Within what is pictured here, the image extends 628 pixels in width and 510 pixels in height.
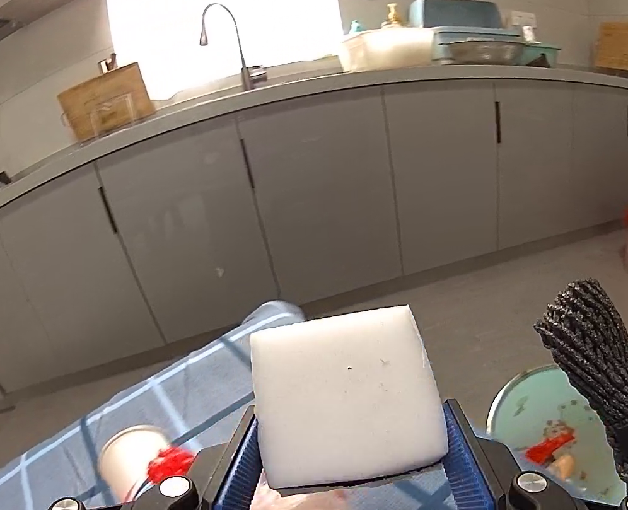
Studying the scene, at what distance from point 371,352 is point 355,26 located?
162.4 centimetres

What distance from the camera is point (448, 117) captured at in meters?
1.14

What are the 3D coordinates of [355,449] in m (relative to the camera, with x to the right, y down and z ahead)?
(0.011, 0.053, 0.098)

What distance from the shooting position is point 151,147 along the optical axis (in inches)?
39.66

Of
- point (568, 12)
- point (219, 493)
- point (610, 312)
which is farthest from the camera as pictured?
point (568, 12)

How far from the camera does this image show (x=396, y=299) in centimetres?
134.2

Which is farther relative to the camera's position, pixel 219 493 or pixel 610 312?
pixel 610 312

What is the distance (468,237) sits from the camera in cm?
133.6

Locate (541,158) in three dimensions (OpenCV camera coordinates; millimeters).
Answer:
(841, -396, 1263)

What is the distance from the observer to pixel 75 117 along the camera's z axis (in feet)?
4.18

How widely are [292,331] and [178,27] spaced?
1660mm

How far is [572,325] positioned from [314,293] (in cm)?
114.6

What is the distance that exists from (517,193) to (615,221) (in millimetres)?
708

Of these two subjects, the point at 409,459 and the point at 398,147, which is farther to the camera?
the point at 398,147

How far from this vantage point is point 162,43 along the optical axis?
4.441ft

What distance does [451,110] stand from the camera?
113.5 centimetres

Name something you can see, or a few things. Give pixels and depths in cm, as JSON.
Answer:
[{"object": "white foam block", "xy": [347, 391], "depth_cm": 10.9}]

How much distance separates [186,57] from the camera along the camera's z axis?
55.11 inches
